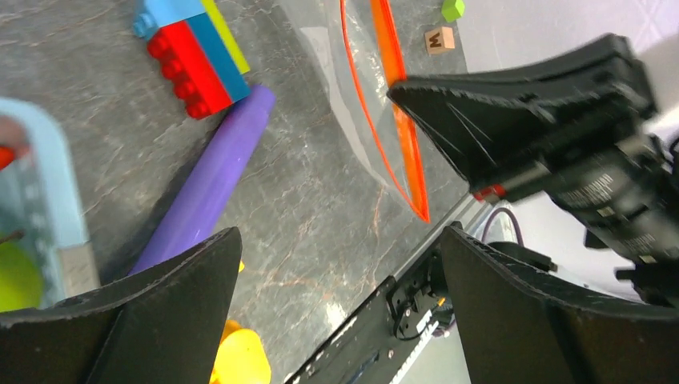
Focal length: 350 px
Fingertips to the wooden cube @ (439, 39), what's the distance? 43.9cm
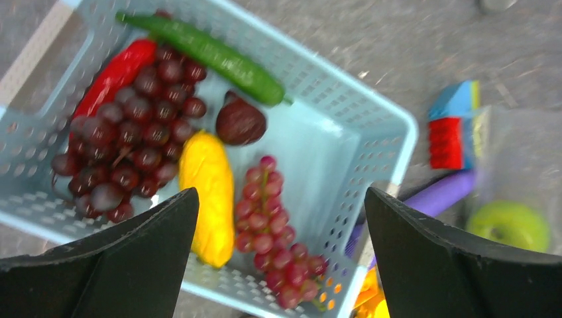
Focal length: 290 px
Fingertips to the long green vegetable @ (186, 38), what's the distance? 17.0cm
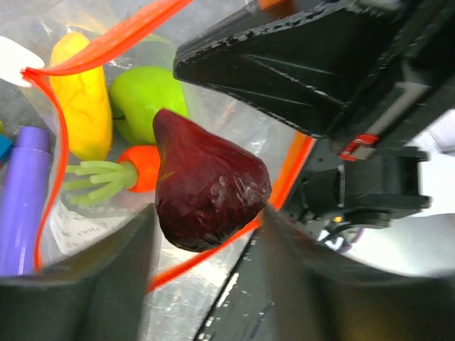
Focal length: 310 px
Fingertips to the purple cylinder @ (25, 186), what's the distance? 18.9cm
